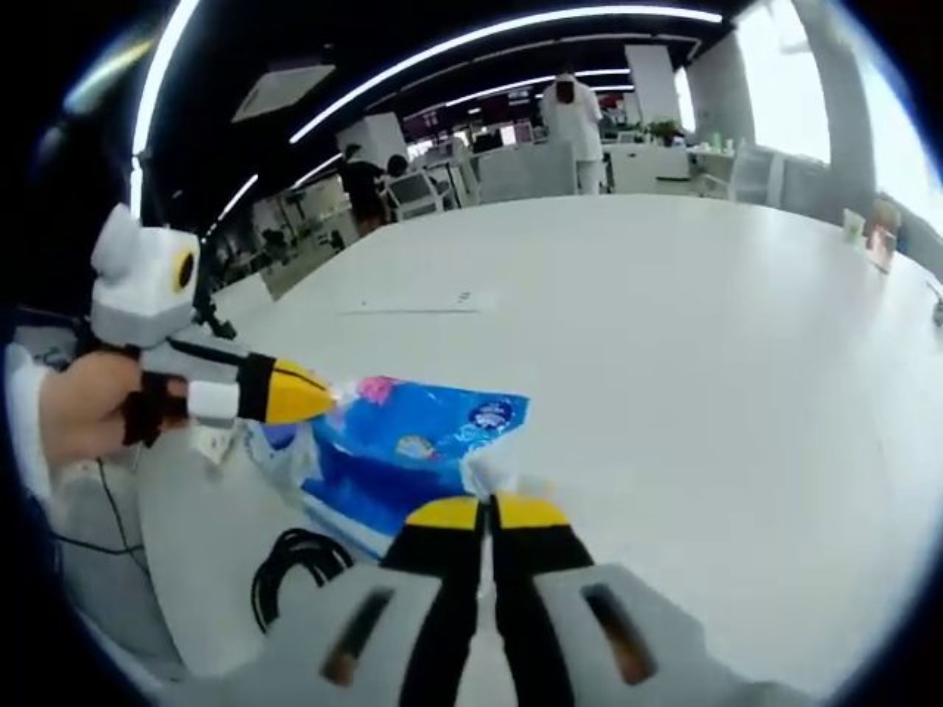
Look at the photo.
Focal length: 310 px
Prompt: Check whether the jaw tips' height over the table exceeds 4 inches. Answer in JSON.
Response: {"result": false}

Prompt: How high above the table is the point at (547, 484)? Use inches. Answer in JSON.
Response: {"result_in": 0.0}

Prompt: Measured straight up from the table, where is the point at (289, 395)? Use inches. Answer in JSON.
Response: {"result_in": 4.1}

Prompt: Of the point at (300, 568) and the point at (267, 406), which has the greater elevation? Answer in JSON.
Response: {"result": "point at (267, 406)"}

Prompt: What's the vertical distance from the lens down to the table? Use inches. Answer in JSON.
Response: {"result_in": 7.4}

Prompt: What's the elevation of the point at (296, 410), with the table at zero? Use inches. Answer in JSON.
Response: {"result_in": 3.7}

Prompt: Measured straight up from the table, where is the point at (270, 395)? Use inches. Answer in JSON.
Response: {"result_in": 4.4}

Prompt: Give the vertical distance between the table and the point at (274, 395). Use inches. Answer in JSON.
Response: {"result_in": 4.3}

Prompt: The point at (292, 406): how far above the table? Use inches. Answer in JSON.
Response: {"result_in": 3.8}

